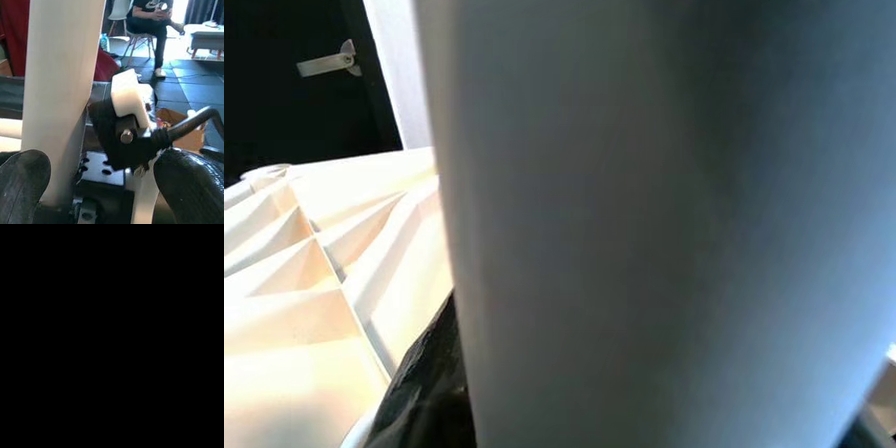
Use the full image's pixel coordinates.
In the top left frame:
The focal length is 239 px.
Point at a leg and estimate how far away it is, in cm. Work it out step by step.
Location: (61, 84)
Opposite edges: (24, 95), (87, 100)
Size in the image = √((87 − 24)² + (100 − 95)²) = 63 px
Physical size ≈ 3.4 cm
Distance from the camera = focal length × physical size / size in the image = 239 × 3.4 / 63 = 12.9 cm
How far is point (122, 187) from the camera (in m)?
0.13
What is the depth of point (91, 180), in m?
0.13
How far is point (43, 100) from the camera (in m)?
0.12
